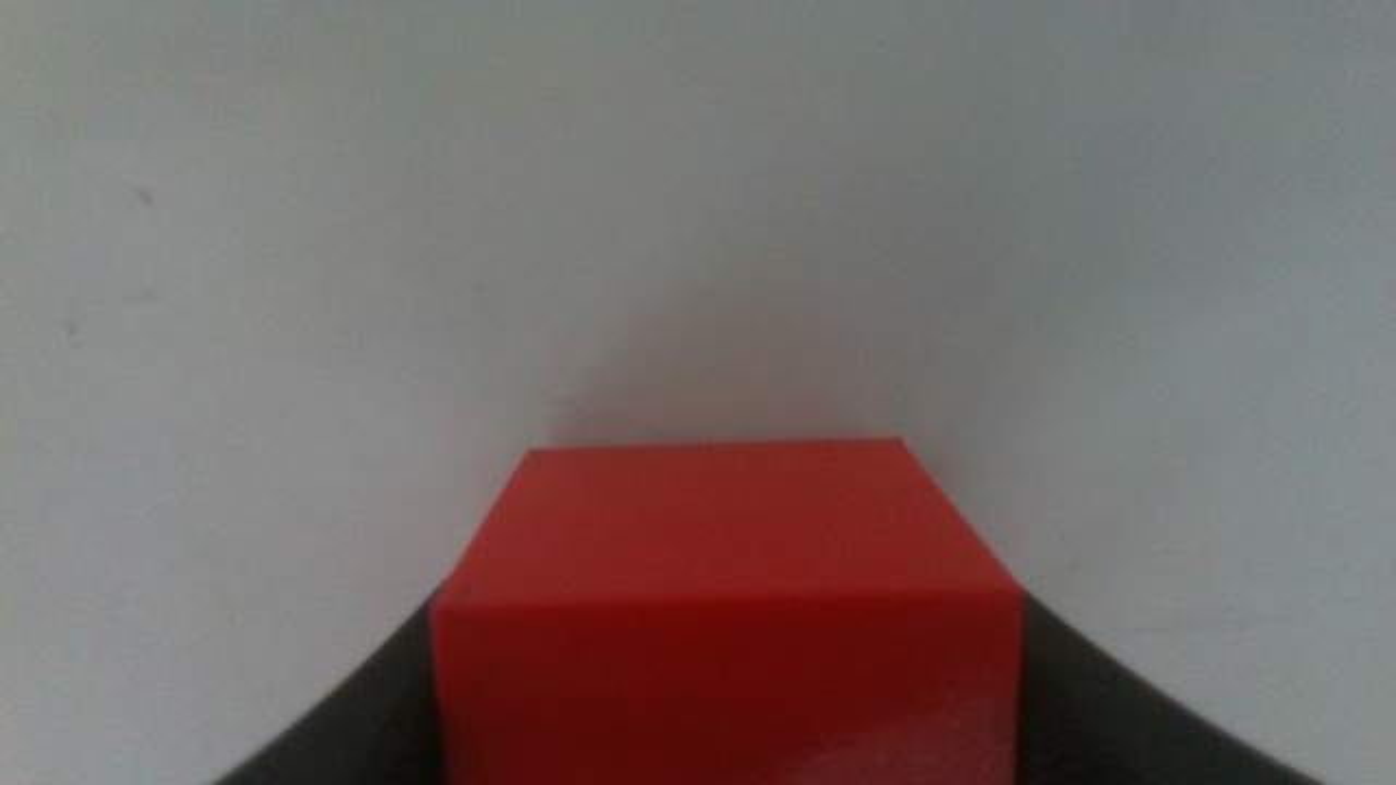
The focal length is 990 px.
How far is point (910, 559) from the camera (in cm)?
9.7
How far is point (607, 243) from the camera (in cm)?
13.0
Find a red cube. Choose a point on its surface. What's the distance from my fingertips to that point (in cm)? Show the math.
Where the fingertips would meet: at (730, 650), depth: about 11.9 cm
Red cube: at (729, 609), depth: about 8.6 cm
Ahead = object depth - fingertip depth = 8.6 - 11.9 = -3.3 cm
Right of the fingertips: about -0.1 cm
Down from the fingertips: about -1.2 cm
Distance = sqrt(ahead^2 + right^2 + down^2) = sqrt((-3.3)^2 + (-0.1)^2 + (-1.2)^2) = 3.5 cm
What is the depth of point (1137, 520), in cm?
14.6
